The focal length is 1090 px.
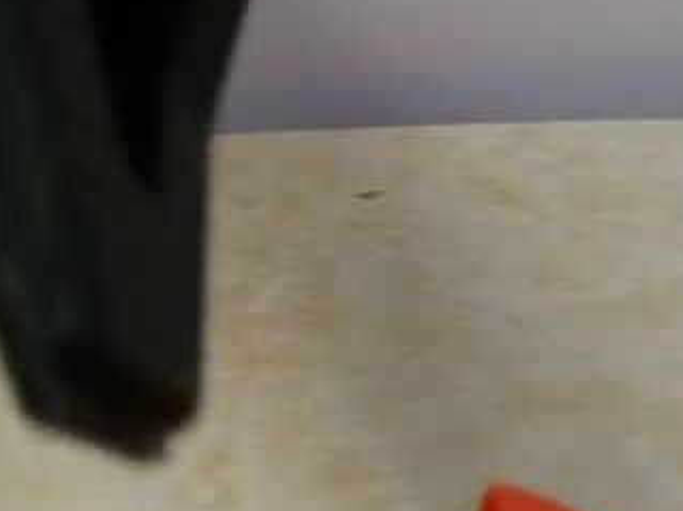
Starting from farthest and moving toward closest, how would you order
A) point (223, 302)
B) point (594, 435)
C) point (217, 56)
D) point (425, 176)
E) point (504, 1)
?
point (504, 1) > point (425, 176) > point (223, 302) > point (594, 435) > point (217, 56)

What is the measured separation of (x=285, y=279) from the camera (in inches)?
22.88

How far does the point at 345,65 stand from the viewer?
75.9 cm

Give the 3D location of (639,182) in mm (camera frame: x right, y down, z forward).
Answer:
(190, -47, 686)

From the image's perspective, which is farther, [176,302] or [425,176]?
[425,176]

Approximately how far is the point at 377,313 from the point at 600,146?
25.1 centimetres

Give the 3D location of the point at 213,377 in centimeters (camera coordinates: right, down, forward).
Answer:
(-6.1, 5.7, 51.1)

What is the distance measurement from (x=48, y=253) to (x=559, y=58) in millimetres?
764

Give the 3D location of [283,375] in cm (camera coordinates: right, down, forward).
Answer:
(-2.7, 5.7, 51.4)

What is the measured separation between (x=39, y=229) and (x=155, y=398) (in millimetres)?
12

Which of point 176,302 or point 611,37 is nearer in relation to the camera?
point 176,302

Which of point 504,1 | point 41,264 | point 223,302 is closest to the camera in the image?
point 41,264

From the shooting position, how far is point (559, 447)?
479mm

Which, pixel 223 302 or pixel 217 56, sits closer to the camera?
pixel 217 56

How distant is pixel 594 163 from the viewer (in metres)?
0.705

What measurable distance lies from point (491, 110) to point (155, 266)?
2.462 ft

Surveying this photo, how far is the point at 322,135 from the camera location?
72.3cm

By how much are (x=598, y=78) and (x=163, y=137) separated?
0.761m

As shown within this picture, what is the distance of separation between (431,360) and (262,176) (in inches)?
7.84

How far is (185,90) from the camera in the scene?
0.283 feet

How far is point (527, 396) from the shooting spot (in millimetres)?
507

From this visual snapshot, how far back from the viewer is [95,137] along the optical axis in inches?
2.49

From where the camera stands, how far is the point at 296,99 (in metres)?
0.767
